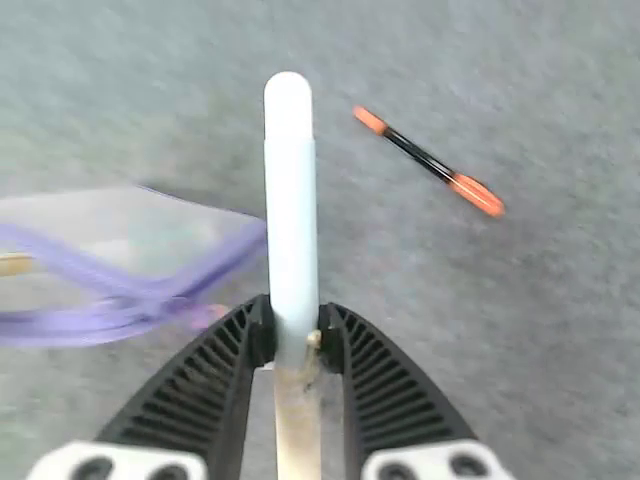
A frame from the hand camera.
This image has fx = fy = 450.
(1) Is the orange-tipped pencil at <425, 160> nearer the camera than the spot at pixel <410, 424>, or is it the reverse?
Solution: the spot at pixel <410, 424>
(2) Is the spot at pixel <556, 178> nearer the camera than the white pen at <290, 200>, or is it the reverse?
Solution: the white pen at <290, 200>
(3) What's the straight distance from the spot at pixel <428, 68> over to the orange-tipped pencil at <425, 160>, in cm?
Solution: ~8.6 centimeters
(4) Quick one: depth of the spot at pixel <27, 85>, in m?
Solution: ~0.408 meters
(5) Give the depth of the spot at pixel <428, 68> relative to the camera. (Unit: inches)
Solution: ~15.1 inches
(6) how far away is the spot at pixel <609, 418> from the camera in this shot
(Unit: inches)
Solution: ~11.9 inches
